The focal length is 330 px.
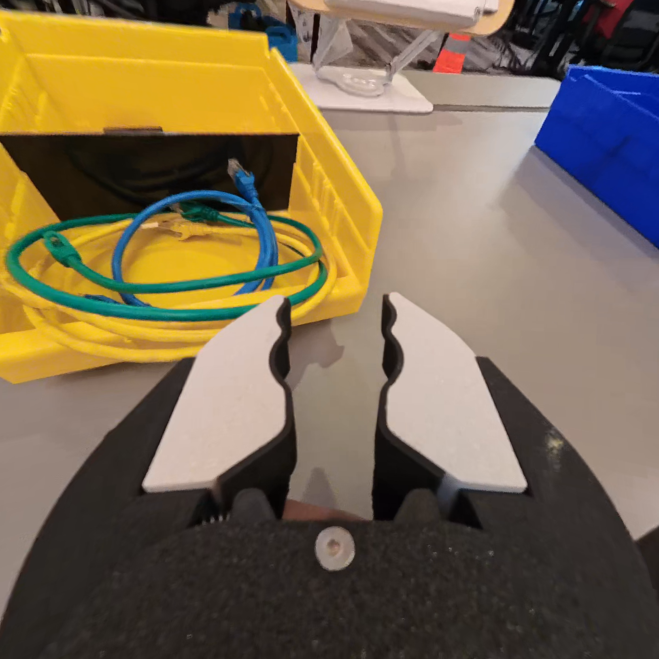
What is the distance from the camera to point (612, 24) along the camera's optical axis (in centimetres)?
204.1

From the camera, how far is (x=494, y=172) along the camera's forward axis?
441 mm

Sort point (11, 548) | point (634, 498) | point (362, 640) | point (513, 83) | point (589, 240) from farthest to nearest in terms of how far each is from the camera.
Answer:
point (513, 83) → point (589, 240) → point (634, 498) → point (11, 548) → point (362, 640)

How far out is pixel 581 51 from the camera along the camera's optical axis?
2239 millimetres

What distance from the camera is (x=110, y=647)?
0.137 feet

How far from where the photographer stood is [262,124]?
1.171 feet

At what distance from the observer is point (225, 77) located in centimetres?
32.7

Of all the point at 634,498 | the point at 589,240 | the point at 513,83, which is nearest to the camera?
the point at 634,498

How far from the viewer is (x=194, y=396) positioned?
8.1cm

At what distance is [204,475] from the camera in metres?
0.06

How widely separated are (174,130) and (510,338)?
1.294ft

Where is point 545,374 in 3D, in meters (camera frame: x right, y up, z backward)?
(0.174, -0.036, -0.258)

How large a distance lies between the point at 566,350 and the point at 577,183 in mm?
333

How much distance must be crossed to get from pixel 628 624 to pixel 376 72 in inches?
29.22

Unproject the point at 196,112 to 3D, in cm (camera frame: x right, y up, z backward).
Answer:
(-14.0, 22.8, -34.2)

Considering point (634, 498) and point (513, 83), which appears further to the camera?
point (513, 83)

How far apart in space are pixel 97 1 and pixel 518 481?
6.571 ft

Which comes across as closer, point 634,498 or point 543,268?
point 634,498

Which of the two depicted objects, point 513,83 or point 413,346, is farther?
point 513,83

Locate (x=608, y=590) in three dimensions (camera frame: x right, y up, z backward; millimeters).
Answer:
(41, -38, -48)

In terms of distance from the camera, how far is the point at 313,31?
1426 mm

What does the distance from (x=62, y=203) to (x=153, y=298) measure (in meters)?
0.10

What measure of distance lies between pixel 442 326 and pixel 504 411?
35mm
